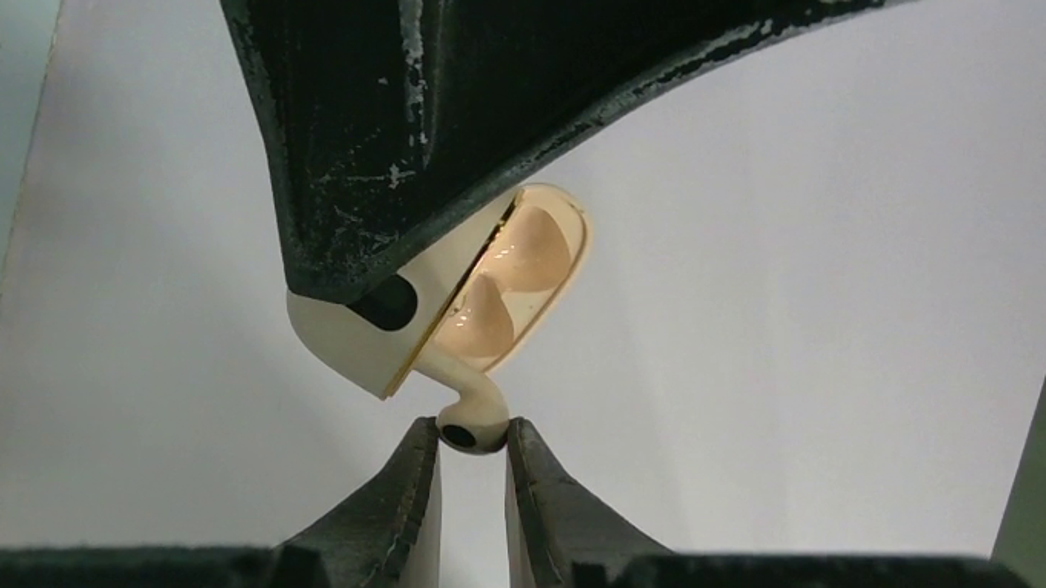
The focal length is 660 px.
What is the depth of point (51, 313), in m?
0.546
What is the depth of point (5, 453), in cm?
55.0
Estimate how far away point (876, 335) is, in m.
0.602
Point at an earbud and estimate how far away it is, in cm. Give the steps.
Position in the image: (473, 419)
Opposite edges: (446, 350), (485, 452)
Apparent size = sqrt((485 - 446)^2 + (452 - 350)^2) = 109 px
Physical size ≈ 2.3 cm
Depth = focal length * physical size / apparent size = 660 * 2.3 / 109 = 13.9 cm
